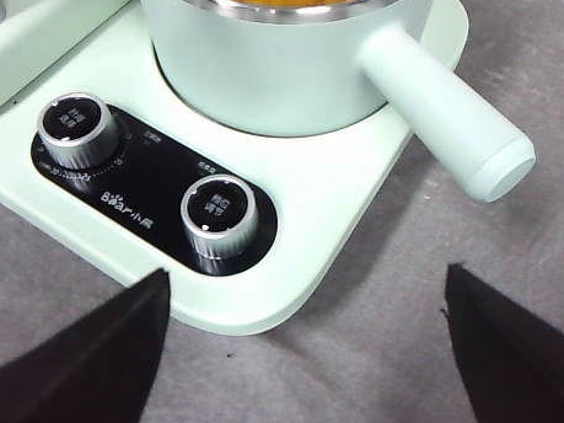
Query: Is the knob near 76,126 less than 0.08 meters away from the gripper tips or not?
Result: no
